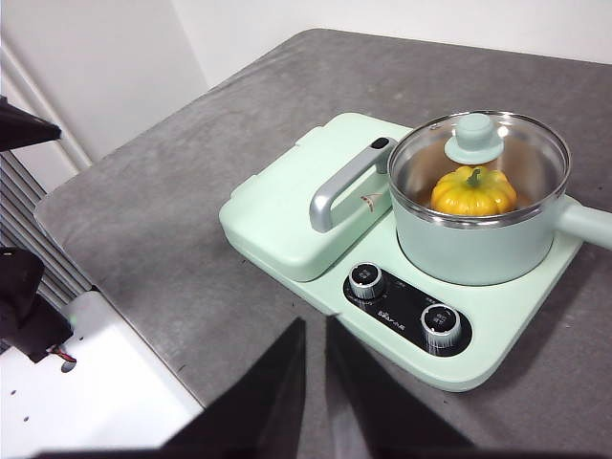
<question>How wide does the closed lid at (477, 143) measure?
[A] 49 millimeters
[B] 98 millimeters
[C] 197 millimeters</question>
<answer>B</answer>
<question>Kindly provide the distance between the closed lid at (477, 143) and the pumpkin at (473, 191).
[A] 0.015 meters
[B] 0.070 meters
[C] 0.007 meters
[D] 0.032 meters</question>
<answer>B</answer>
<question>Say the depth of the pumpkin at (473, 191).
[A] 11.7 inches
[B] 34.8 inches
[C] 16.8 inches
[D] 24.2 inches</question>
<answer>C</answer>
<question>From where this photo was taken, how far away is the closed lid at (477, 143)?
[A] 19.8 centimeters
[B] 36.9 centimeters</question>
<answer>B</answer>
